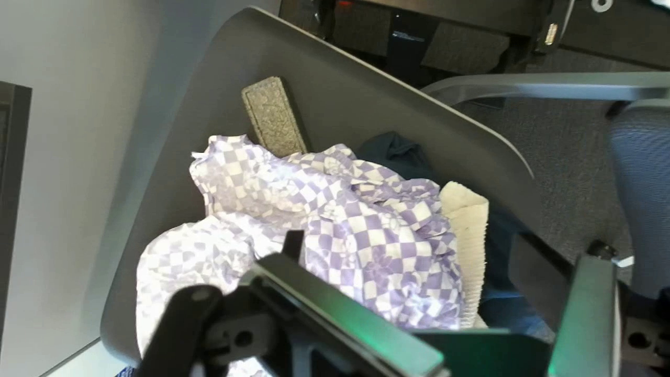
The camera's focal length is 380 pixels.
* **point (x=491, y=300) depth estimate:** 17 inches
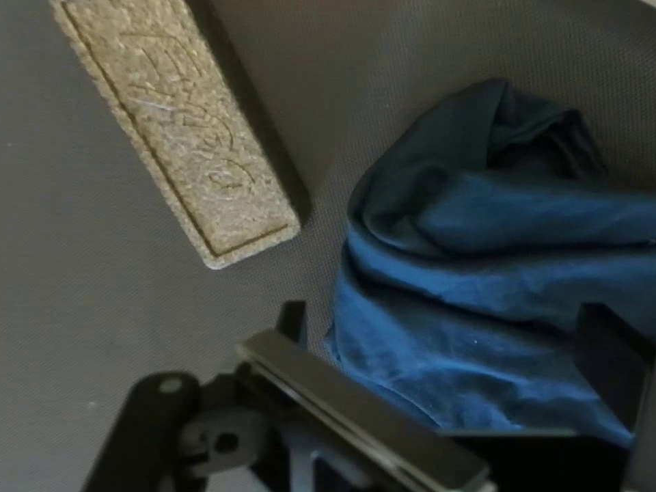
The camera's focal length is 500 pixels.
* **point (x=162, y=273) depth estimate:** 11 inches
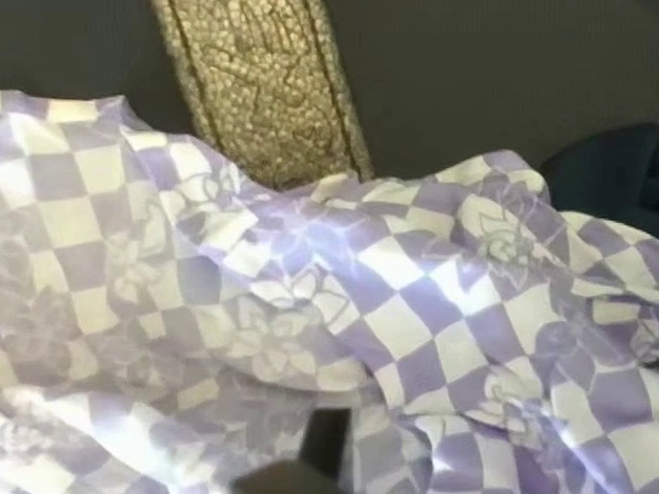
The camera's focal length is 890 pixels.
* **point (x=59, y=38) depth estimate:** 12 inches
